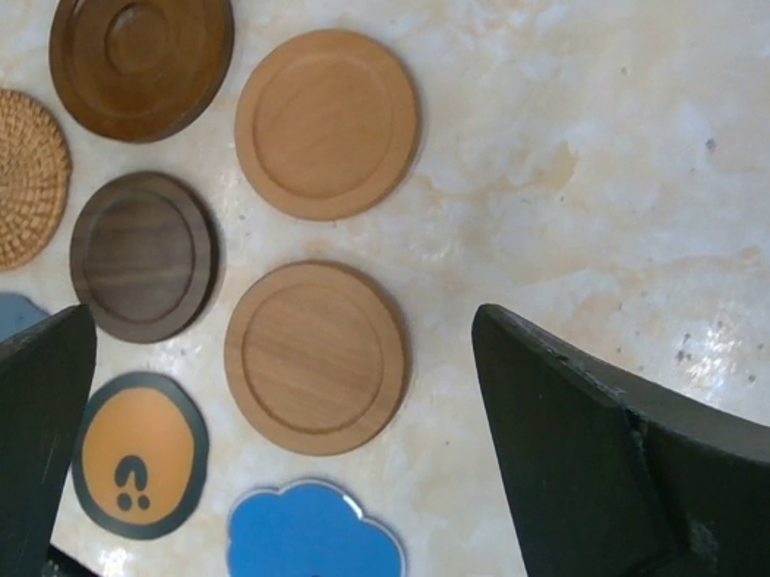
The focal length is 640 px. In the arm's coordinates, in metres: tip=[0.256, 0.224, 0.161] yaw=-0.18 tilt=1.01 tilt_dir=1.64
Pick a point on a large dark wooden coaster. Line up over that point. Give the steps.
Large dark wooden coaster: at (142, 254)
Where the gripper would land: (407, 304)
Error right in the picture ≈ -0.138 m
Error up in the picture ≈ 0.025 m
Picture right, in the arm's axes = (cos(yaw), sin(yaw)) = (cos(-0.18), sin(-0.18)) = (0.984, -0.179)
Picture up, in the arm's axes = (-sin(yaw), cos(yaw)) = (0.179, 0.984)
Move = error right × picture right + error up × picture up = -0.138 × (0.984, -0.179) + 0.025 × (0.179, 0.984) = (-0.131, 0.049) m
Target = tip + move = (0.256, 0.224) + (-0.131, 0.049) = (0.125, 0.273) m
Length of the move = √((-0.131)² + 0.049²) = 0.140 m
Lined up before the move (within 0.02 m)? 0.140 ≥ 0.02, so no
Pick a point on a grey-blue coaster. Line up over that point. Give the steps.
Grey-blue coaster: at (5, 314)
Where the gripper would land: (407, 304)
Error right in the picture ≈ -0.235 m
Error up in the picture ≈ -0.008 m
Picture right, in the arm's axes = (cos(yaw), sin(yaw)) = (cos(-0.18), sin(-0.18)) = (0.984, -0.179)
Picture up, in the arm's axes = (-sin(yaw), cos(yaw)) = (0.179, 0.984)
Move = error right × picture right + error up × picture up = -0.235 × (0.984, -0.179) + (-0.008) × (0.179, 0.984) = (-0.233, 0.034) m
Target = tip + move = (0.256, 0.224) + (-0.233, 0.034) = (0.023, 0.258) m
Length of the move = √((-0.233)² + 0.034²) = 0.235 m
Lined up before the move (within 0.02 m)? 0.235 ≥ 0.02, so no
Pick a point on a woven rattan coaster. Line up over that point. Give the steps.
Woven rattan coaster: at (0, 160)
Where the gripper would land: (407, 304)
Error right in the picture ≈ -0.235 m
Error up in the picture ≈ 0.081 m
Picture right, in the arm's axes = (cos(yaw), sin(yaw)) = (cos(-0.18), sin(-0.18)) = (0.984, -0.179)
Picture up, in the arm's axes = (-sin(yaw), cos(yaw)) = (0.179, 0.984)
Move = error right × picture right + error up × picture up = -0.235 × (0.984, -0.179) + 0.081 × (0.179, 0.984) = (-0.217, 0.122) m
Target = tip + move = (0.256, 0.224) + (-0.217, 0.122) = (0.039, 0.346) m
Length of the move = √((-0.217)² + 0.122²) = 0.249 m
Lined up before the move (within 0.02 m)? 0.249 ≥ 0.02, so no
